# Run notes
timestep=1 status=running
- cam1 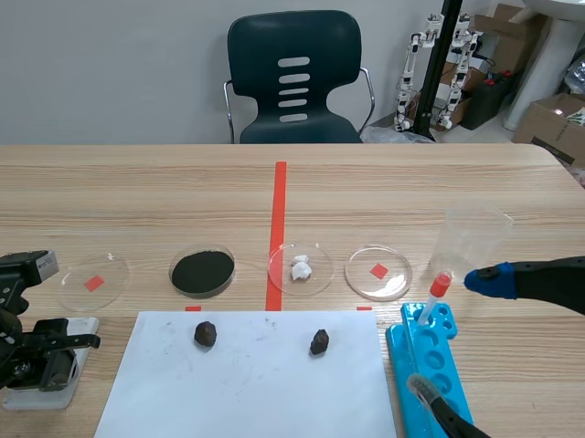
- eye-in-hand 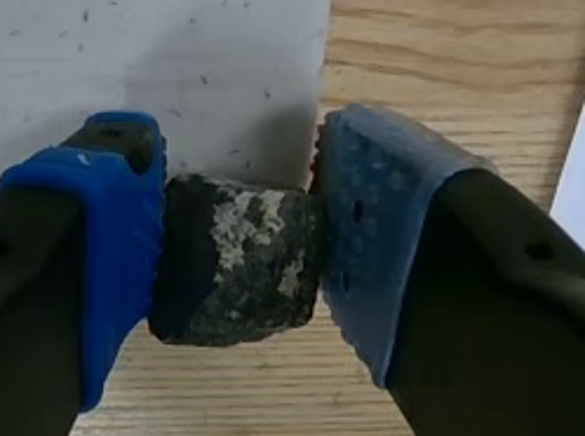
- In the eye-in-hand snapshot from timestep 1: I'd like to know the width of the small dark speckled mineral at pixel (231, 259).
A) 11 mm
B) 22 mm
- B
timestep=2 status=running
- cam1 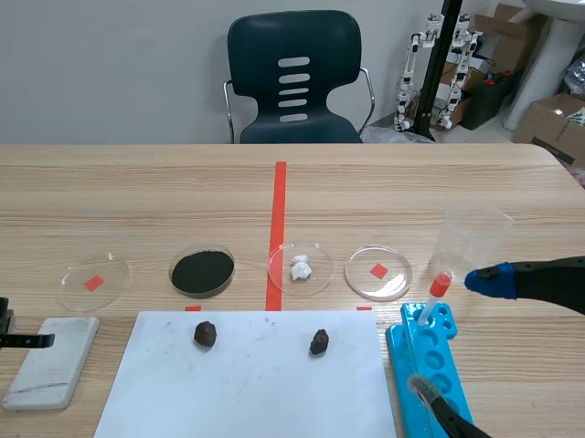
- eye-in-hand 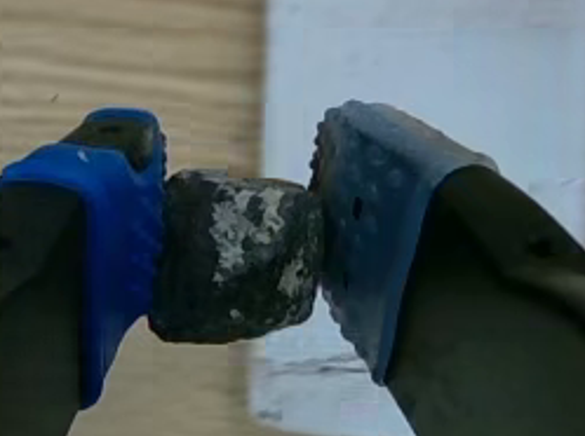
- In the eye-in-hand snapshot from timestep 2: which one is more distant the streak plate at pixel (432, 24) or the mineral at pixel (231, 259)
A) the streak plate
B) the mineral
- A
